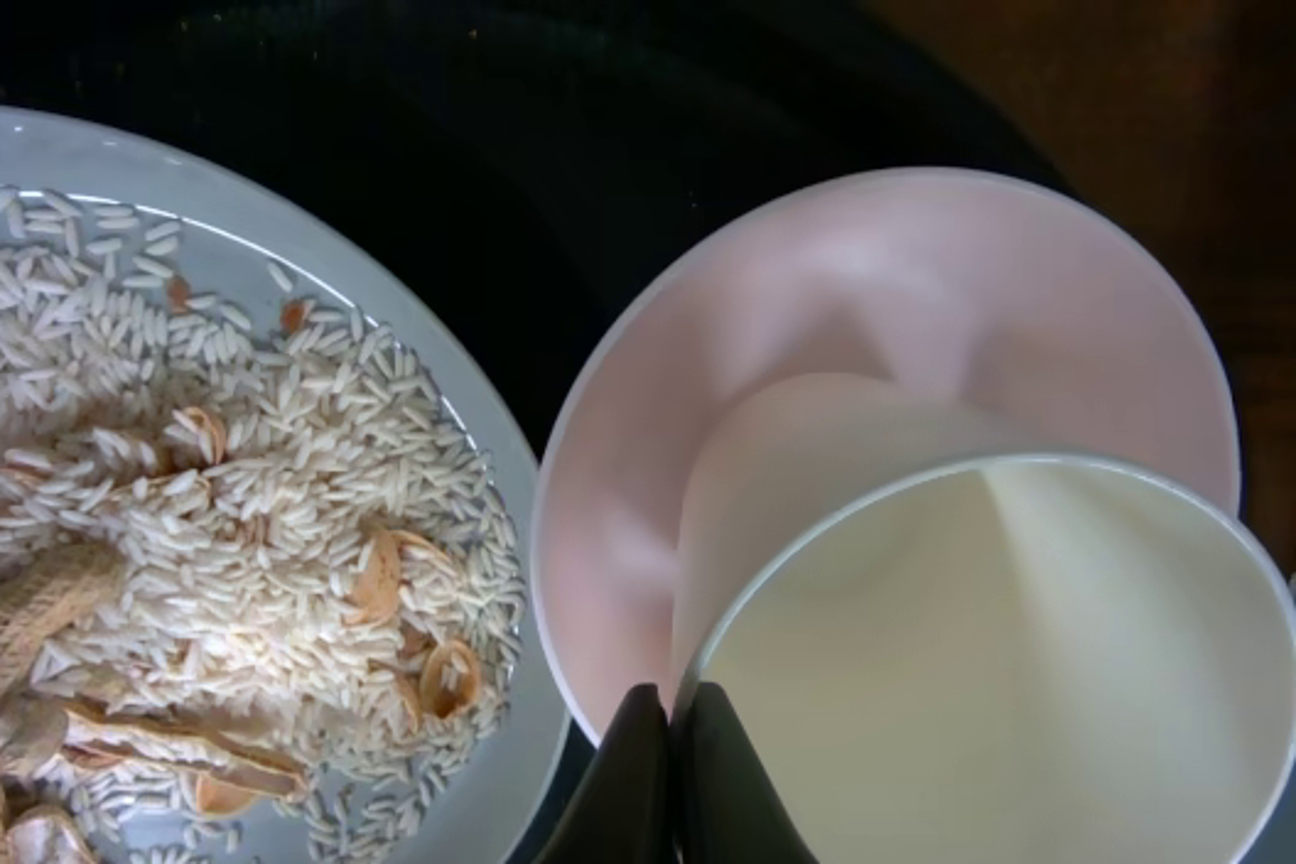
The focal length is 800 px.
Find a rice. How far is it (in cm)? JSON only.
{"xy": [52, 366], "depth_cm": 14.1}
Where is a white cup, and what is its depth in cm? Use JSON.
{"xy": [985, 622], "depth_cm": 14.4}
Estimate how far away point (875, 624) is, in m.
0.153
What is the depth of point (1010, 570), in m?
0.143
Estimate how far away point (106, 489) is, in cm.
13.3
